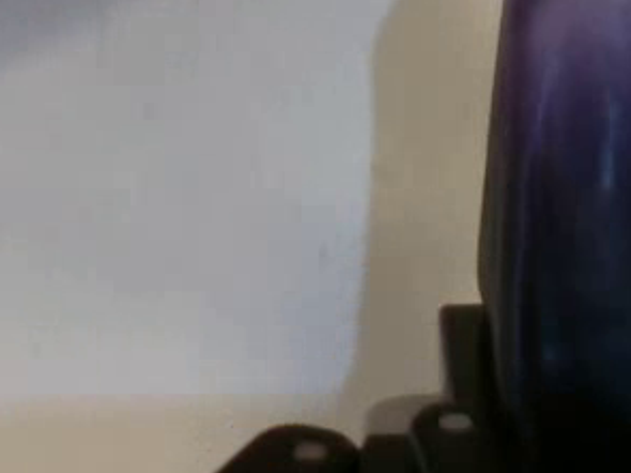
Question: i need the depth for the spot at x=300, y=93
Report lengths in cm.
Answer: 25.8 centimeters

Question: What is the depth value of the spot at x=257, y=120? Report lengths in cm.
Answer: 25.8 centimeters

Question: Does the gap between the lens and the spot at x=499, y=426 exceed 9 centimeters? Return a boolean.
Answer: True

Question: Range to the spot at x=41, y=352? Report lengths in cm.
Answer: 25.7 centimeters

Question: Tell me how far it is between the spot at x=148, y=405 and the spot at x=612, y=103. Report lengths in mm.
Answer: 141 millimeters

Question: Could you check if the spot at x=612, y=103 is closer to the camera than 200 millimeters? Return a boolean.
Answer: True

